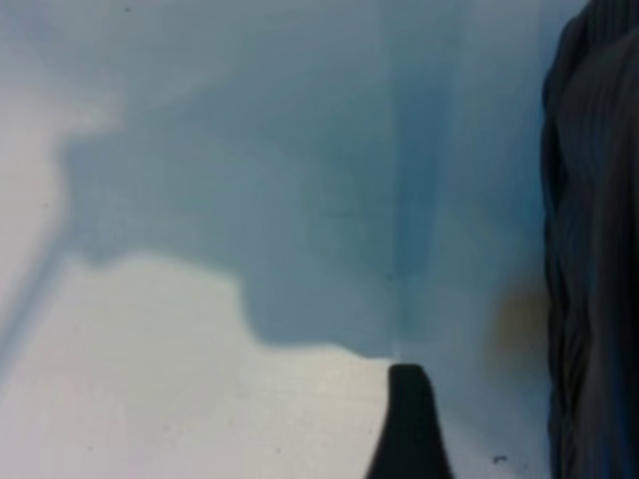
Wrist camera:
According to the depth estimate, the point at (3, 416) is 148 mm from the camera.
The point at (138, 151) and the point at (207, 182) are 19 mm apart.
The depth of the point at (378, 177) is 134 mm.
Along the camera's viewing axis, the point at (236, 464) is 152 mm out.
